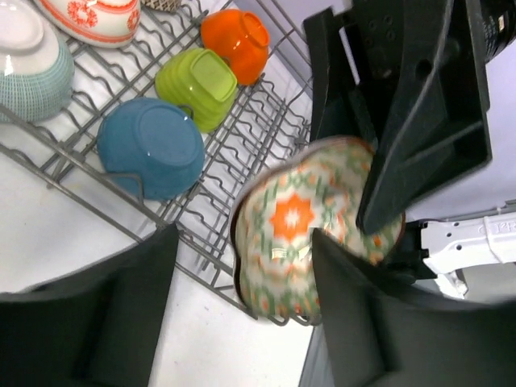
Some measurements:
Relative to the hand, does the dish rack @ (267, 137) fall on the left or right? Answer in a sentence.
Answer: To bring the tool in line with the dish rack @ (267, 137), nudge it right.
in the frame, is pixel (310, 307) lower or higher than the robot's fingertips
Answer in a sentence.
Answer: Pixel (310, 307) is lower in the frame.
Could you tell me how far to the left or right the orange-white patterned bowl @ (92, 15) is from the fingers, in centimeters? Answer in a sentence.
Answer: With respect to the gripper tips, the lateral displacement of the orange-white patterned bowl @ (92, 15) is 16.3 cm left.
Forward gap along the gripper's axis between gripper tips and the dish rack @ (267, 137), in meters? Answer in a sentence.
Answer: For the fingertips to be even with the dish rack @ (267, 137), the arm must advance 0.307 m.
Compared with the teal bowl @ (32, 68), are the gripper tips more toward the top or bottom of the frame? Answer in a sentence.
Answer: The gripper tips are closer to the bottom edge than the teal bowl @ (32, 68).
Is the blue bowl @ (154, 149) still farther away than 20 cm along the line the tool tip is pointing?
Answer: no
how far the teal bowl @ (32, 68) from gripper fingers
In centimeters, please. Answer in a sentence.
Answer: Measured at the fingertips, my distance to the teal bowl @ (32, 68) is 23.5 cm.
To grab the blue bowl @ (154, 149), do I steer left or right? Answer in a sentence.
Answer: From the hand's current position, the blue bowl @ (154, 149) is to the left.
